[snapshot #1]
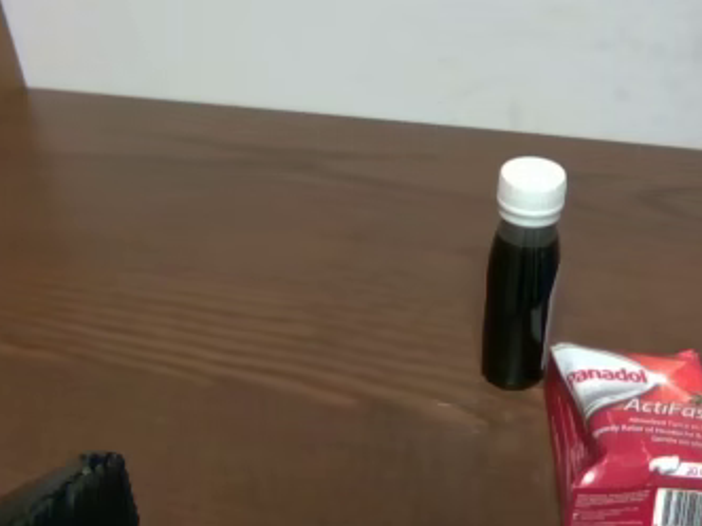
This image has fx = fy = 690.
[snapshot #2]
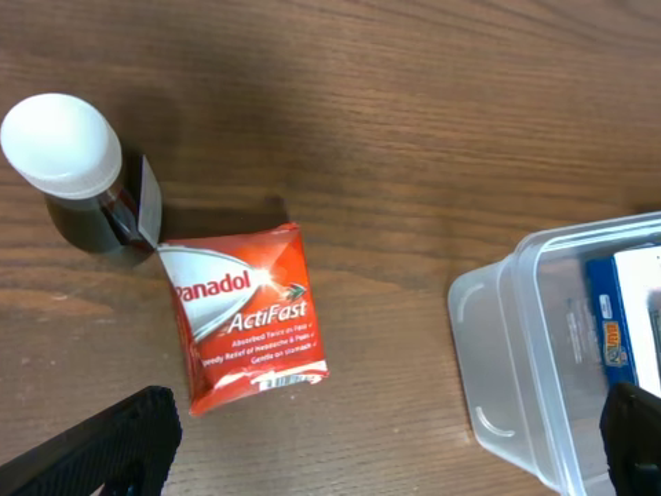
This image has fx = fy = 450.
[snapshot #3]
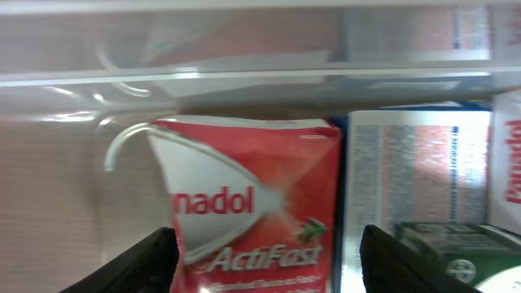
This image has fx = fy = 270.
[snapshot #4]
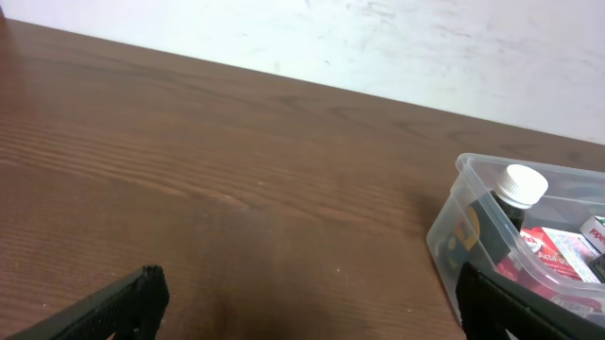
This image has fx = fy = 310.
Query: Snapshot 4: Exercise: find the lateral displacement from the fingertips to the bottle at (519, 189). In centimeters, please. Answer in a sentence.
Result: Measured sideways from the fingers, the position of the bottle at (519, 189) is 16.0 cm right.
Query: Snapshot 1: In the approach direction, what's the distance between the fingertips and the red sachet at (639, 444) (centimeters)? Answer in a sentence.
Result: Along the gripper's pointing direction, the red sachet at (639, 444) lies ahead of the fingertips by 13.4 cm.
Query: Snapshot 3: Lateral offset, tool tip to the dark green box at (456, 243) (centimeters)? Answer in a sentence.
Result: The arm's lateral step to align the jaws with the dark green box at (456, 243) is 6.4 cm right.
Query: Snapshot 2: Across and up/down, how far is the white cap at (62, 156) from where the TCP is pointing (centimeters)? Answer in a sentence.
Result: The horizontal and vertical correction to target the white cap at (62, 156) is 9.7 cm left and 3.8 cm up.
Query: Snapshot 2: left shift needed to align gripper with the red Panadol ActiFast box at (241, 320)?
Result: Yes.
